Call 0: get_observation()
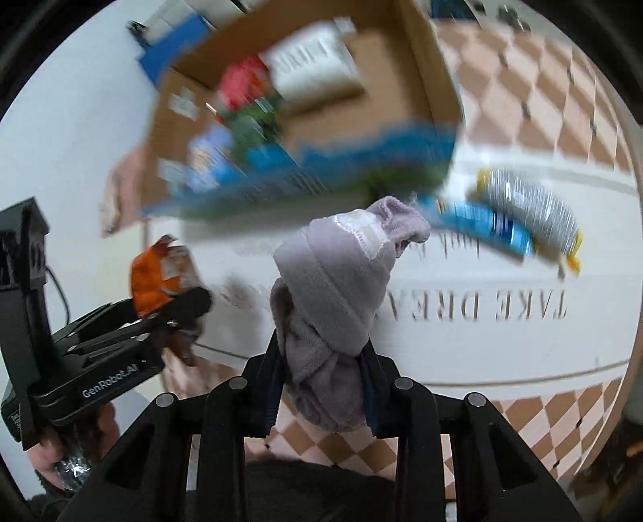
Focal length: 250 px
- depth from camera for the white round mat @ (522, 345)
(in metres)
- approximately 0.158m
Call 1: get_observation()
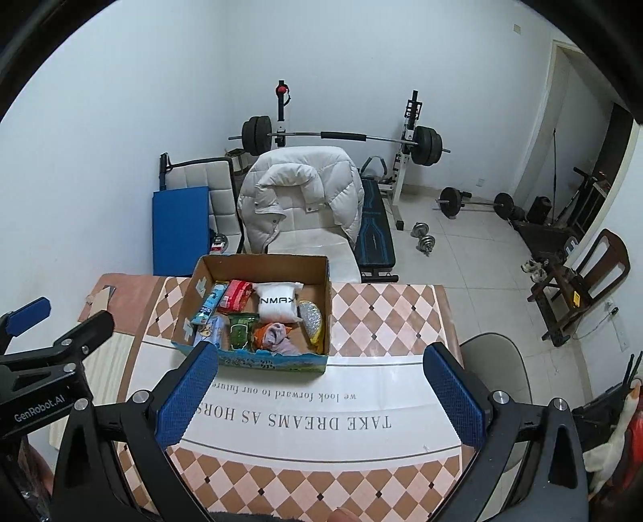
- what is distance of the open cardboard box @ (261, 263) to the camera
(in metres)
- approximately 0.614m
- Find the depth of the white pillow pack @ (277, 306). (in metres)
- approximately 0.563m
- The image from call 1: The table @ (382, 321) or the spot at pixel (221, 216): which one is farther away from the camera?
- the spot at pixel (221, 216)
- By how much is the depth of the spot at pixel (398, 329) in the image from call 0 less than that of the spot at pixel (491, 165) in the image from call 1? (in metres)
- 1.755m
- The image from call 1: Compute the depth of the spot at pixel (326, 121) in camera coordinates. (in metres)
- approximately 1.825m
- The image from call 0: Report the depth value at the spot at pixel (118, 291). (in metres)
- approximately 0.433m
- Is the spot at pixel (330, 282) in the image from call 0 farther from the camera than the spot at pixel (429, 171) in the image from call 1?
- no
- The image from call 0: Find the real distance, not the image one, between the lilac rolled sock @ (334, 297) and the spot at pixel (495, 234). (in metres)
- approximately 0.165m
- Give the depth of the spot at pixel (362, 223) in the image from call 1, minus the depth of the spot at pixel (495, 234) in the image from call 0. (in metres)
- 1.586m
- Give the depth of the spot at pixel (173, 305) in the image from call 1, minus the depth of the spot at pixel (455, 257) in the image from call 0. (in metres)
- 0.438m
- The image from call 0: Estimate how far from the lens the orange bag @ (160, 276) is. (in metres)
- approximately 0.137m
